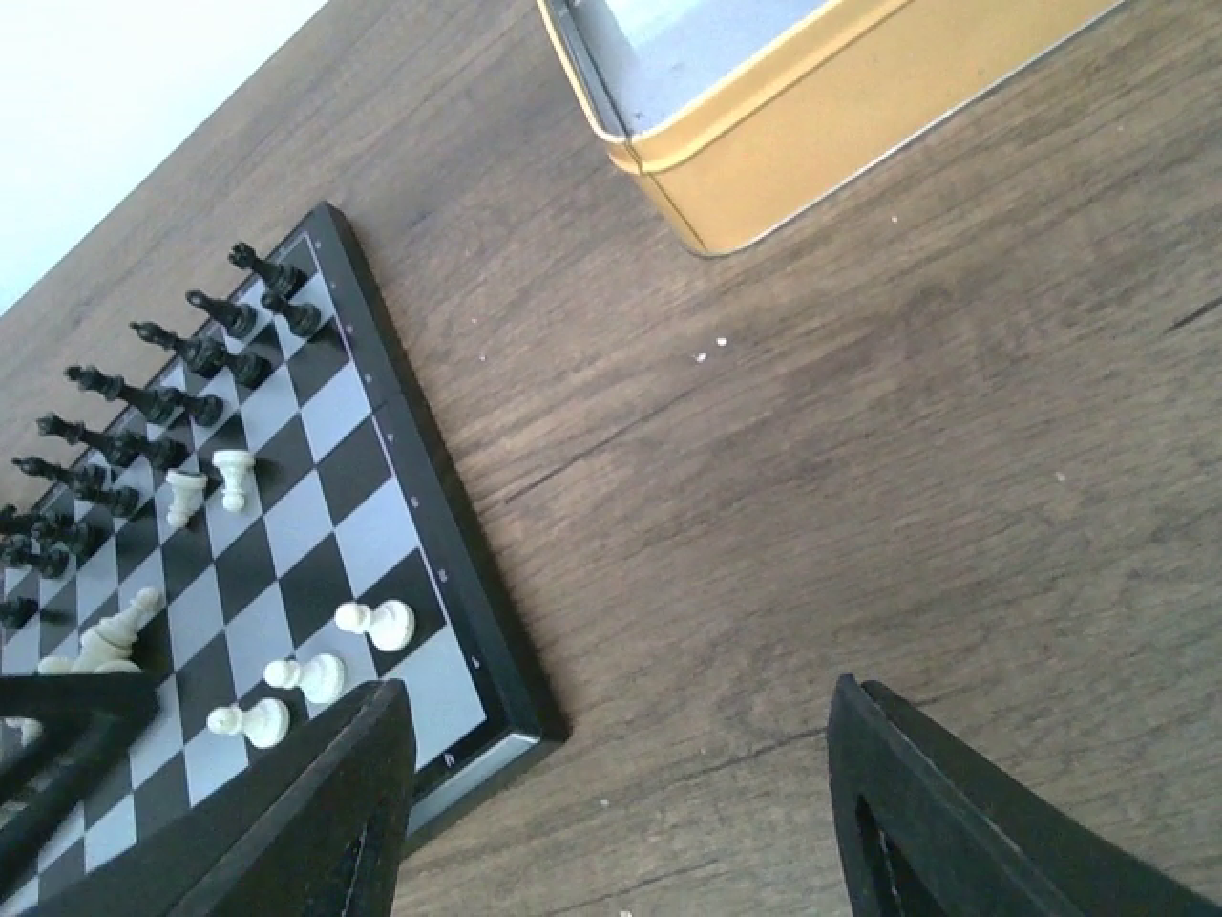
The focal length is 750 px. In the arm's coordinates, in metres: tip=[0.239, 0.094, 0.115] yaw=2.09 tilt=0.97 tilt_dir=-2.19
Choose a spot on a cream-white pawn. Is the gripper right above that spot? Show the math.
Cream-white pawn: at (319, 677)
Going straight down, the gripper lands at: (846, 752)
Error right in the image ≈ -0.159 m
Error up in the image ≈ 0.022 m
Image right, in the arm's axes = (cos(yaw), sin(yaw)) = (cos(2.09), sin(2.09)) = (-0.496, 0.868)
Image up, in the arm's axes = (-sin(yaw), cos(yaw)) = (-0.868, -0.496)
Move = error right * image right + error up * image up = -0.159 * (-0.496, 0.868) + 0.022 * (-0.868, -0.496) = (0.060, -0.149) m
New position = tip + move = (0.239, 0.094) + (0.060, -0.149) = (0.299, -0.055) m
Length of the move = sqrt(0.060^2 + (-0.149)^2) = 0.161 m
Lined up (within 0.02 m)? 0.161 >= 0.02, so no
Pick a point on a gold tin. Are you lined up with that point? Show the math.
Gold tin: at (739, 109)
Going straight down, the gripper lands at: (846, 752)
Error right in the image ≈ 0.005 m (as if seen from straight overhead; perspective puts the point's pixel left of the landing spot)
Error up in the image ≈ 0.155 m
Image right, in the arm's axes = (cos(yaw), sin(yaw)) = (cos(2.09), sin(2.09)) = (-0.496, 0.868)
Image up, in the arm's axes = (-sin(yaw), cos(yaw)) = (-0.868, -0.496)
Move = error right * image right + error up * image up = 0.005 * (-0.496, 0.868) + 0.155 * (-0.868, -0.496) = (-0.137, -0.073) m
New position = tip + move = (0.239, 0.094) + (-0.137, -0.073) = (0.102, 0.021) m
Length of the move = sqrt((-0.137)^2 + (-0.073)^2) = 0.155 m
Lined up (within 0.02 m)? 0.155 >= 0.02, so no
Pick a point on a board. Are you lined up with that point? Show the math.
Board: at (358, 514)
Going straight down, the gripper lands at: (846, 752)
Error right in the image ≈ -0.160 m
Error up in the image ≈ 0.080 m
Image right, in the arm's axes = (cos(yaw), sin(yaw)) = (cos(2.09), sin(2.09)) = (-0.496, 0.868)
Image up, in the arm's axes = (-sin(yaw), cos(yaw)) = (-0.868, -0.496)
Move = error right * image right + error up * image up = -0.160 * (-0.496, 0.868) + 0.080 * (-0.868, -0.496) = (0.010, -0.179) m
New position = tip + move = (0.239, 0.094) + (0.010, -0.179) = (0.249, -0.085) m
Length of the move = sqrt(0.010^2 + (-0.179)^2) = 0.179 m
Lined up (within 0.02 m)? 0.179 >= 0.02, so no
